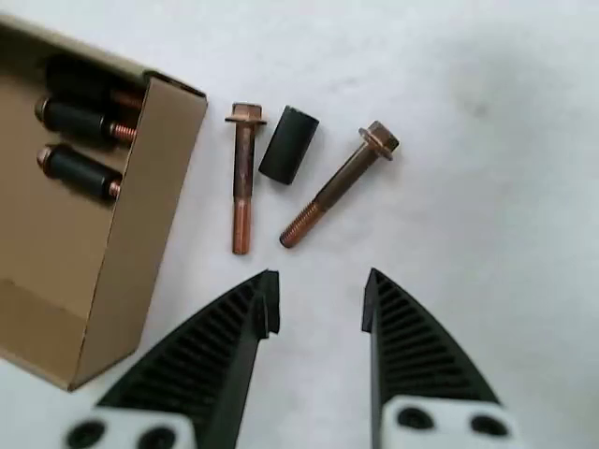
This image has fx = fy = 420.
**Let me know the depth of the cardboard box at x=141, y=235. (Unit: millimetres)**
218 mm

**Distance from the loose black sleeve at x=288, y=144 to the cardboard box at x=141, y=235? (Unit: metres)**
0.089 m

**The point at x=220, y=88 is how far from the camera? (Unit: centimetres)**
23.4 cm

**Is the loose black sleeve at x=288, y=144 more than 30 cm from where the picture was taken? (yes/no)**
no

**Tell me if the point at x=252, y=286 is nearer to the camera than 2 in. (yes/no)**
no

